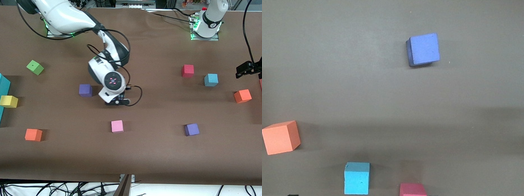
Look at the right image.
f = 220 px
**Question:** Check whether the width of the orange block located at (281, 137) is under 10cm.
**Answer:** Yes

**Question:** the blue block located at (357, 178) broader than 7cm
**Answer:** No

